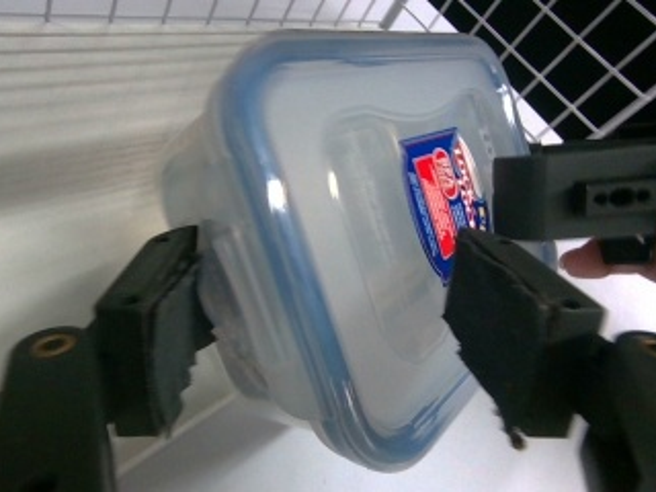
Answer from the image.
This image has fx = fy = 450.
Prompt: the depth at the spot at pixel [95, 136]? Give it in centimetres. Answer in JSON.
Response: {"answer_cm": 14.6}

Prompt: the depth at the spot at pixel [50, 306]? Give it in centimetres. Answer in JSON.
Response: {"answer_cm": 11.0}

Prompt: the depth at the spot at pixel [460, 167]? Give it in centimetres. Answer in JSON.
Response: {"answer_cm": 10.9}

Prompt: the depth at the spot at pixel [173, 468]? Give it in centimetres. Answer in JSON.
Response: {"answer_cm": 11.8}

